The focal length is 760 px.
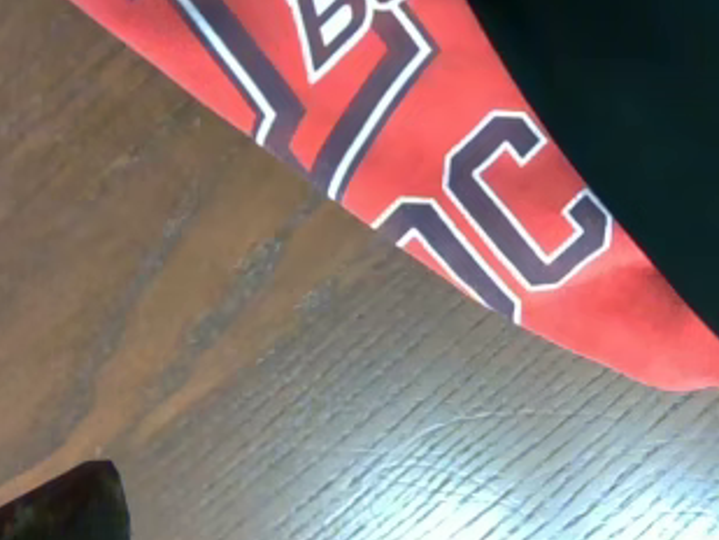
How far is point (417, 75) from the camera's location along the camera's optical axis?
20.1cm

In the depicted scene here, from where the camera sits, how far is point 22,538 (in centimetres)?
8.4

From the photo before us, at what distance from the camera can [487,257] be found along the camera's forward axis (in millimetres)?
202

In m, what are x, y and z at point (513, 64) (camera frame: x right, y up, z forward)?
(0.041, 0.055, 0.196)

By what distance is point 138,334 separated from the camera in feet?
0.755

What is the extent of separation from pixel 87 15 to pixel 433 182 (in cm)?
10.4

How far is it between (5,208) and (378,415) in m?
0.119

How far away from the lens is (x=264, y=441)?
0.756ft

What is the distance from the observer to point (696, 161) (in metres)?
0.189

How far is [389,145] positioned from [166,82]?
0.064m

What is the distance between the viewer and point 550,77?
19.4cm

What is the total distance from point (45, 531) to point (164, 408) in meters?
0.148

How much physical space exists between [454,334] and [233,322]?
0.207 feet

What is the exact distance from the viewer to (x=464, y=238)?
0.203 metres

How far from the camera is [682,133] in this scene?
0.617ft

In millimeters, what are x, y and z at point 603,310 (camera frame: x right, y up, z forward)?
(68, -11, 201)

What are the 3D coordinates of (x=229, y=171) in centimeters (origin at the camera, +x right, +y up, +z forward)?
(-3.5, 2.8, 21.8)

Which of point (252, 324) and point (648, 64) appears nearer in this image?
point (648, 64)

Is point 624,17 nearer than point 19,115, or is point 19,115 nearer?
point 624,17

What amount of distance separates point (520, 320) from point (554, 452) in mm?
44
